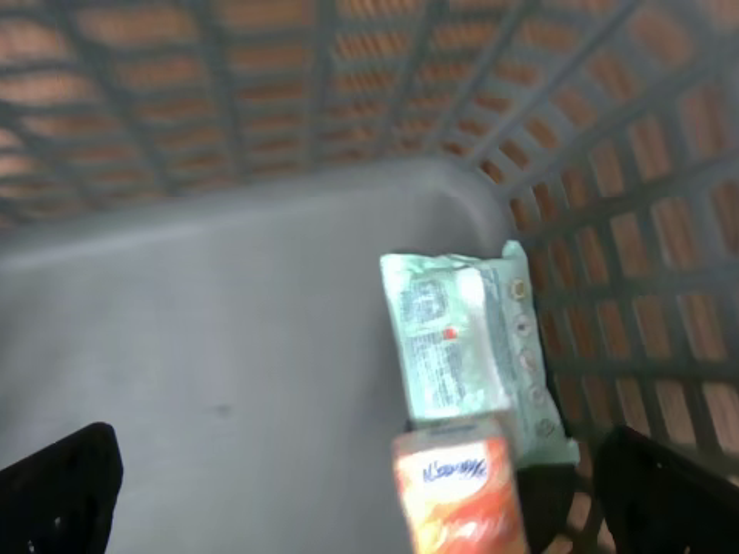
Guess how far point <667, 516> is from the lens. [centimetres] It's 7.5 centimetres away.
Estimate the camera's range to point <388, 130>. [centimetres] It's 24.5 centimetres away.
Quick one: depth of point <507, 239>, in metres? The camera is 0.283 metres from point <507, 239>.
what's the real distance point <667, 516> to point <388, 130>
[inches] About 8.0 inches, straight-line.
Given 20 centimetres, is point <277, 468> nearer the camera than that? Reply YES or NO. NO.
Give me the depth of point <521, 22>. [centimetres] Depth: 18.1 centimetres.
